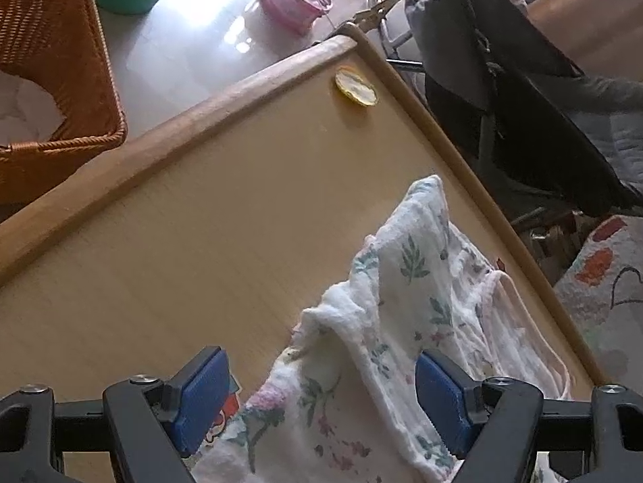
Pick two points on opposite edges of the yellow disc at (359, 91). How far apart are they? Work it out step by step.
True span ≈ 3.4 cm
Edge pixels: (336, 73), (376, 104)
Span in the image = sqrt((376 - 336)^2 + (104 - 73)^2) = 51 px
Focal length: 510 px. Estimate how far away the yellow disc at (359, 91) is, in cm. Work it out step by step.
Depth = focal length * true span / span in the image = 510 * 3.4 / 51 = 34.0 cm
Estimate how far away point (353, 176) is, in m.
0.29
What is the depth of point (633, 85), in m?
1.07
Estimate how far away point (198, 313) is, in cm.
18.4
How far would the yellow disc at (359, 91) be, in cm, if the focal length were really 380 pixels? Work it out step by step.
Depth = focal length * true span / span in the image = 380 * 3.4 / 51 = 25.3 cm
